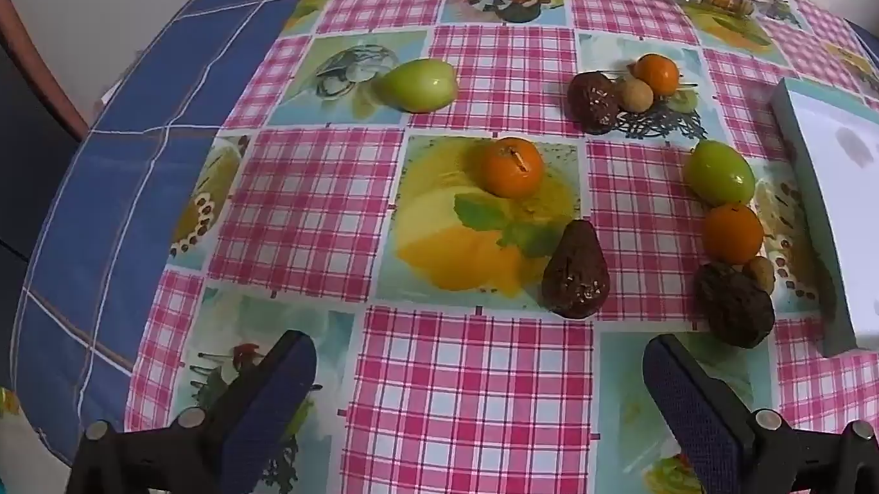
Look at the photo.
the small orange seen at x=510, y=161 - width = 3.5 centimetres
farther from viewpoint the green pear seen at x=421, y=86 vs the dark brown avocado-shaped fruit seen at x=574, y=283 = the green pear
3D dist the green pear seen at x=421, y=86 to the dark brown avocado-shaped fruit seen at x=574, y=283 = 15.4 centimetres
